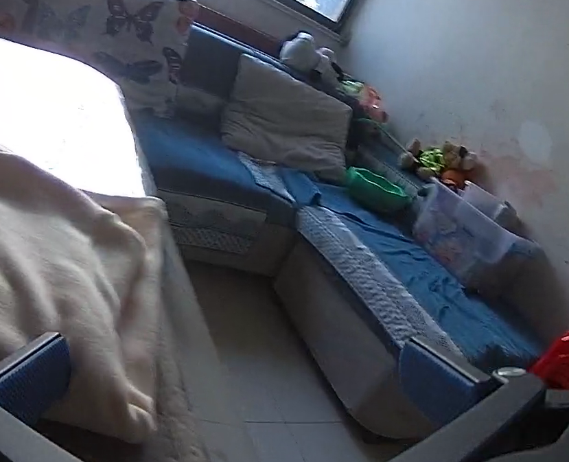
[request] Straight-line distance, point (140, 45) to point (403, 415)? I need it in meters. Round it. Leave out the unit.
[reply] 1.5
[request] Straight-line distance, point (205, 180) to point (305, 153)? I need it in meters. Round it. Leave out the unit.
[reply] 0.7
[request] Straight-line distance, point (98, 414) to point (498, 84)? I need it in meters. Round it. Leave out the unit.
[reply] 2.3
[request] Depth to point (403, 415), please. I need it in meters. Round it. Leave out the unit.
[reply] 1.3
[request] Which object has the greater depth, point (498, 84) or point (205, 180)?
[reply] point (498, 84)
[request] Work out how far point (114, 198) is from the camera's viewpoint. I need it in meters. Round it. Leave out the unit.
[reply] 0.3
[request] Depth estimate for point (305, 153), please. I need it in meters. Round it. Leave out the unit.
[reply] 2.1
